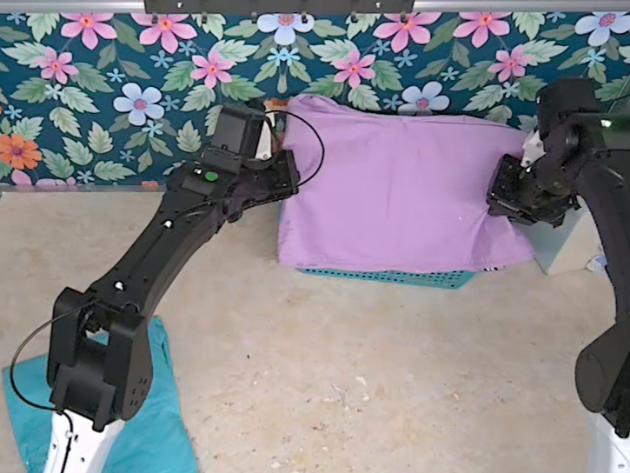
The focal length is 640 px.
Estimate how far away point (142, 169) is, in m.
1.237
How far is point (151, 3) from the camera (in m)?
0.939
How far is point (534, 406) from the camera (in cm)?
95.0
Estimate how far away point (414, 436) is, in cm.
92.1
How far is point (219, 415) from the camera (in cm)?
94.0
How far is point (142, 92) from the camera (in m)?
1.103
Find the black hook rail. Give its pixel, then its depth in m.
(202, 3), 0.943 m
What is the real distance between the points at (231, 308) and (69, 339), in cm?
46.5
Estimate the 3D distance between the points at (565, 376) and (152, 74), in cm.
82.6
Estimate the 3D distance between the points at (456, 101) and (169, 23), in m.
0.513
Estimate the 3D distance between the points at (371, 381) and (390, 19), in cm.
56.5
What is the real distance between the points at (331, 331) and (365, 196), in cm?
23.0
